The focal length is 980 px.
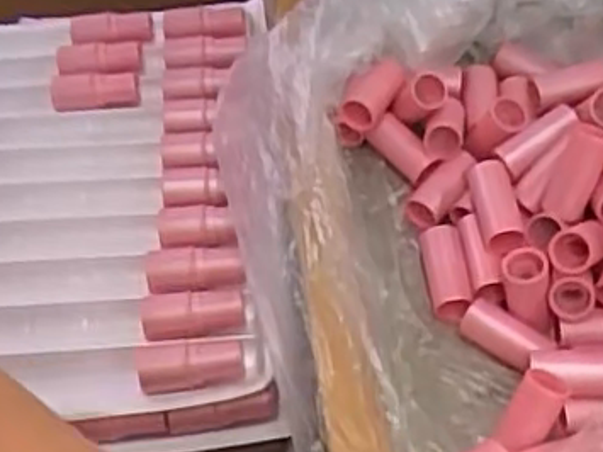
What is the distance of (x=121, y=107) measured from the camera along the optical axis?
644 mm

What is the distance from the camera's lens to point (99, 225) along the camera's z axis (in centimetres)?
59.4

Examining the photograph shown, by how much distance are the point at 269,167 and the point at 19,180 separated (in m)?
0.21

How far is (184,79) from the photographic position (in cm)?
64.6

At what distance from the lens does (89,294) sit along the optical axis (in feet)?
1.83

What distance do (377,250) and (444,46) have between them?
0.13 meters

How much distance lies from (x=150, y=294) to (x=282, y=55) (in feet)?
0.50

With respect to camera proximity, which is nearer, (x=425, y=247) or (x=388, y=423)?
(x=388, y=423)

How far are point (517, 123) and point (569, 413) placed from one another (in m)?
0.16

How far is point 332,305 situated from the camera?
45.7cm

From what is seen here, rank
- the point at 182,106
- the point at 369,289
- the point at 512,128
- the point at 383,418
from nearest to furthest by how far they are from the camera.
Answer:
the point at 383,418 < the point at 369,289 < the point at 512,128 < the point at 182,106

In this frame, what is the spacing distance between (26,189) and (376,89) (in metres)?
0.23

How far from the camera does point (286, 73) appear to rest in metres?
0.52

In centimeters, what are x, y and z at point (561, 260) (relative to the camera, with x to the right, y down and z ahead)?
(12.6, 1.7, 47.4)

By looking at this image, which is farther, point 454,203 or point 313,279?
point 454,203

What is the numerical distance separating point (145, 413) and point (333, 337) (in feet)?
0.43

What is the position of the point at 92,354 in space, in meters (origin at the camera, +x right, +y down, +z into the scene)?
(-0.116, 0.072, 0.540)

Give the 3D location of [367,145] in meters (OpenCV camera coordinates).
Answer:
(0.038, -0.047, 0.566)

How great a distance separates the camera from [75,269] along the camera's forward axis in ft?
1.85

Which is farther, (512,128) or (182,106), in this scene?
(182,106)

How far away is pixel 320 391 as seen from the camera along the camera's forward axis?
44.0 cm

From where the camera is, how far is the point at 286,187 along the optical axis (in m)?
0.48

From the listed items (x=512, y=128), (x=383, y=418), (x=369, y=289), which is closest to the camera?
(x=383, y=418)
